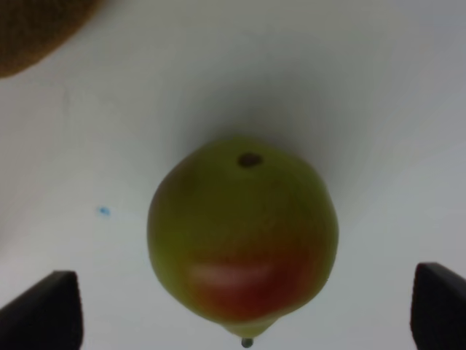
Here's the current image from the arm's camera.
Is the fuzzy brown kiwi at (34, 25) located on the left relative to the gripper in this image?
Yes.
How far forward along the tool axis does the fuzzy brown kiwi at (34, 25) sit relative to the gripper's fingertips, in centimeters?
4.4 centimeters.
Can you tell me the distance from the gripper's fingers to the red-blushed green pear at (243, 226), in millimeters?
21 millimeters.
